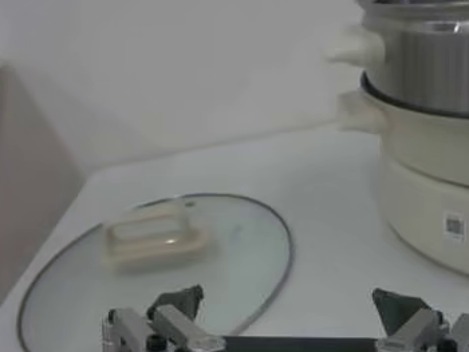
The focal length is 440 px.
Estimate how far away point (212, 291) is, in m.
0.418
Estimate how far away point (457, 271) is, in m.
0.381
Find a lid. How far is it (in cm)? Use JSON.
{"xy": [102, 271], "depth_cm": 47.5}
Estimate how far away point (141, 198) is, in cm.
61.5
